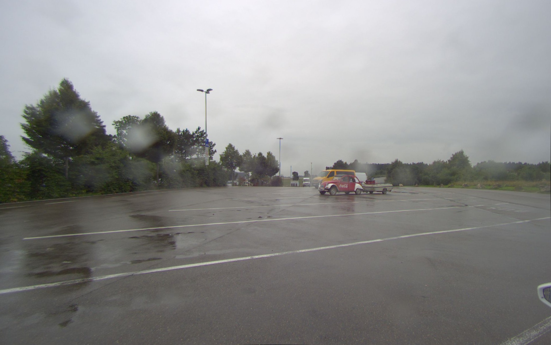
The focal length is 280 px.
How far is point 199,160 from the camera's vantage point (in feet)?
99.8

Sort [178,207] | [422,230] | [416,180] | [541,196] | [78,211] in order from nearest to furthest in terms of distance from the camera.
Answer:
1. [422,230]
2. [178,207]
3. [78,211]
4. [541,196]
5. [416,180]

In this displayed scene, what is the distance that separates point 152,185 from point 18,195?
969 cm

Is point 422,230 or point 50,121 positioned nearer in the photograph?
point 422,230

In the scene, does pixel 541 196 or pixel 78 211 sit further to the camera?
pixel 541 196

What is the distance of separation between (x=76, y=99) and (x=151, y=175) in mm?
8448

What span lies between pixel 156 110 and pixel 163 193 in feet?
31.9

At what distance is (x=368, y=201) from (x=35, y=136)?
22255 mm

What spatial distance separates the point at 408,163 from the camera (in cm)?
7481

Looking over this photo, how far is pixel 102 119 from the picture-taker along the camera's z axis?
2152 inches

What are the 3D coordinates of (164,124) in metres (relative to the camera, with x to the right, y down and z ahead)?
(-9.64, -4.13, 24.05)

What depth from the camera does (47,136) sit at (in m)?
15.8

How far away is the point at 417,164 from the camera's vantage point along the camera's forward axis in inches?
2922

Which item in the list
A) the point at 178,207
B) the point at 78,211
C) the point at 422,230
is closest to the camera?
the point at 422,230

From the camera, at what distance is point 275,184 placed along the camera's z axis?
196ft

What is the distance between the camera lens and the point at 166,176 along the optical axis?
2459cm

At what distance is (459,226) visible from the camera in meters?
8.59

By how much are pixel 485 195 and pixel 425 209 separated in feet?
38.2

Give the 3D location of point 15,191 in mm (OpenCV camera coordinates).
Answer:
(-12564, 767, 13534)

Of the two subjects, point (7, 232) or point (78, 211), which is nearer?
point (7, 232)

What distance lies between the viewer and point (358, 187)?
21.9 meters

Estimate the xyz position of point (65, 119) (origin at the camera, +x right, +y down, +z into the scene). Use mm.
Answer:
(-11924, -2965, 15842)

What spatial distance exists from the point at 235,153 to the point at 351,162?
30386 millimetres
